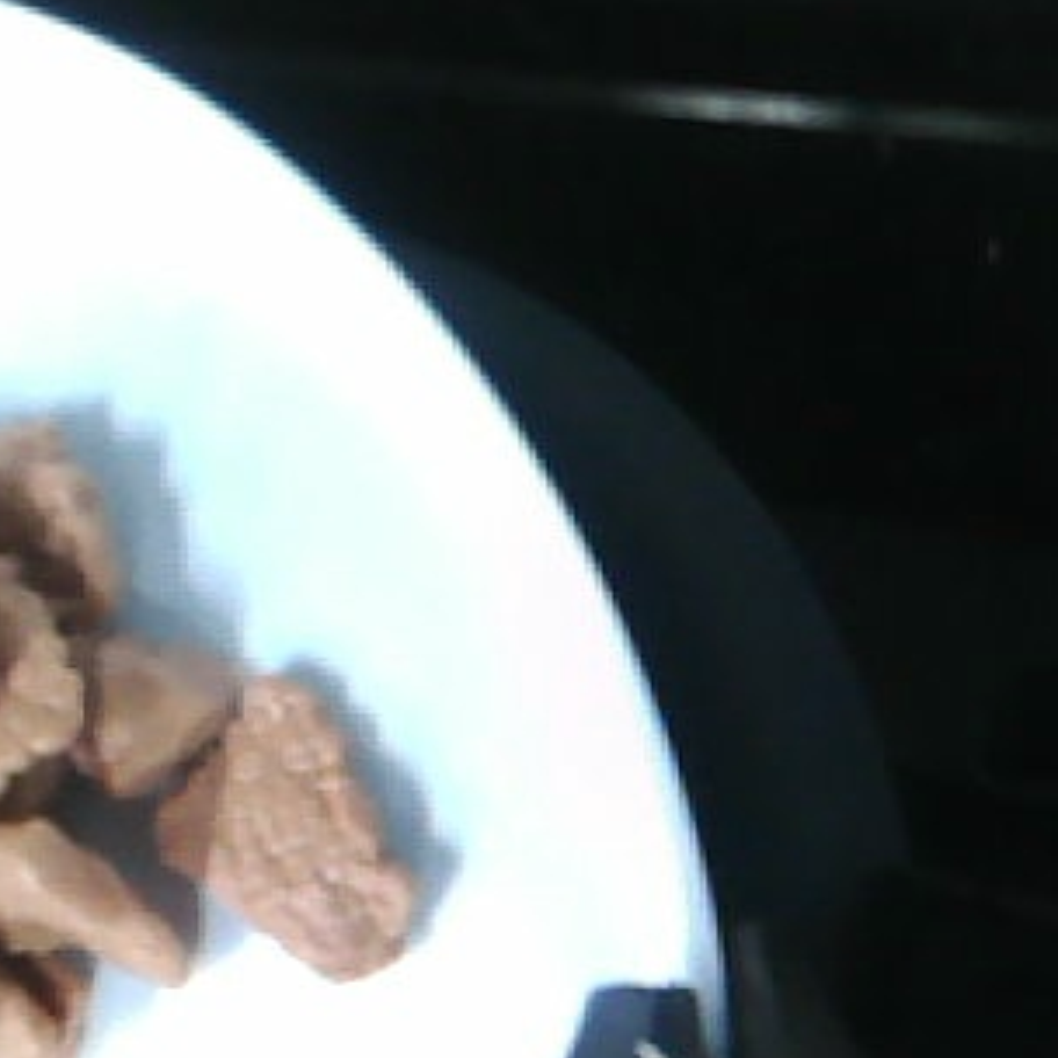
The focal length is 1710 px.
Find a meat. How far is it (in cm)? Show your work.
Pixel: (276, 823)
Opposite edges: (251, 919), (353, 778)
Apparent span = sqrt((353 - 251)^2 + (919 - 778)^2) = 174 px
Real span: about 1.5 cm
Depth = focal length * real span / apparent span = 1710 * 1.5 / 174 = 14.7 cm
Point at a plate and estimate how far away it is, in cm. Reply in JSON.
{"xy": [81, 248], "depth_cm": 14.1}
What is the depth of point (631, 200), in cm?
16.0
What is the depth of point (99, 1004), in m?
0.148
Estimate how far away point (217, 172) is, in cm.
12.6
